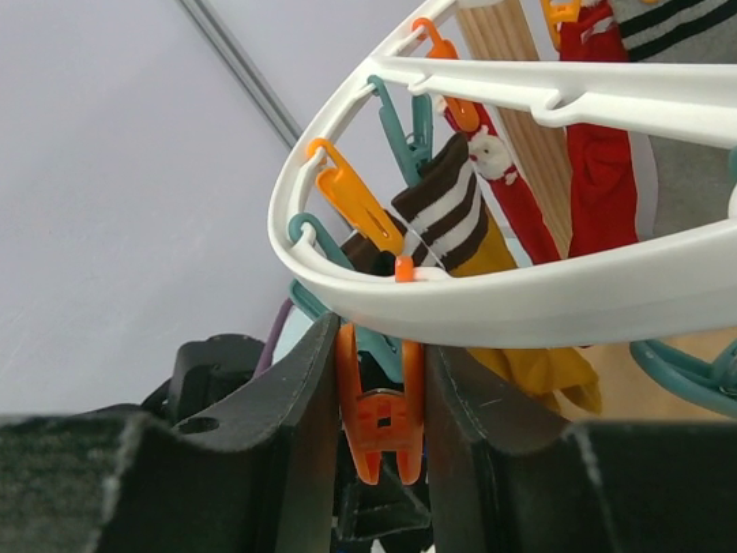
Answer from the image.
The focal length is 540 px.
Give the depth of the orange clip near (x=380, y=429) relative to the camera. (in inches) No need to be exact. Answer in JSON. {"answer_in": 5}
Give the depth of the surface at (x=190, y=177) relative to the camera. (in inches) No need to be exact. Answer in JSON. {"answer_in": 33}
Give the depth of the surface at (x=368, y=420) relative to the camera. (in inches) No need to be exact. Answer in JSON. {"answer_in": 5}
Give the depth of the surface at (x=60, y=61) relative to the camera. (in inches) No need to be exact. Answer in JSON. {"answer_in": 28}
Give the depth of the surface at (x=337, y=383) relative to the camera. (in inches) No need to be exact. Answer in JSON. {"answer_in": 5}
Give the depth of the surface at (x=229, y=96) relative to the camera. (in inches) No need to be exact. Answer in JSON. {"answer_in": 34}
